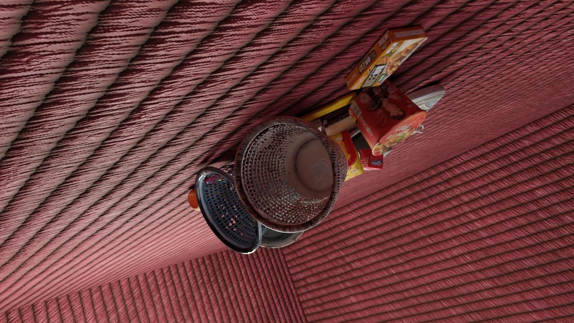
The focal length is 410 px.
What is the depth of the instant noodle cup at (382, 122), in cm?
86.4
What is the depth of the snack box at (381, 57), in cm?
72.1
